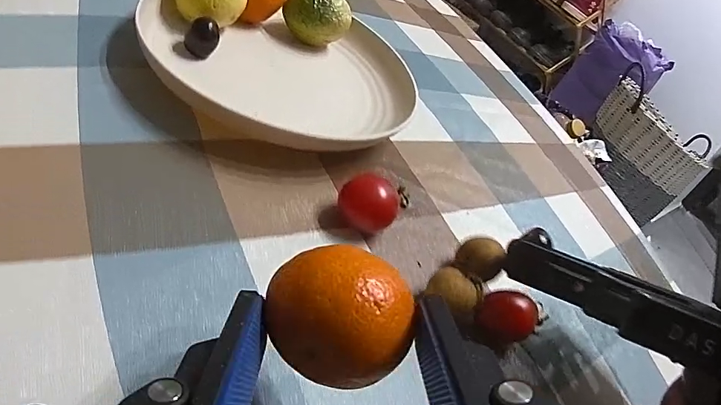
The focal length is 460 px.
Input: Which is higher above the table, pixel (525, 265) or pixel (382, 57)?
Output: It's pixel (525, 265).
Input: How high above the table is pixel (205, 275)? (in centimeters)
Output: Its height is 0.0 cm.
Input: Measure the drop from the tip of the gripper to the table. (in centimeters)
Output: The tips are 5.6 cm up.
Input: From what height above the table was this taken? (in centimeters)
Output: It's 16.1 cm up.
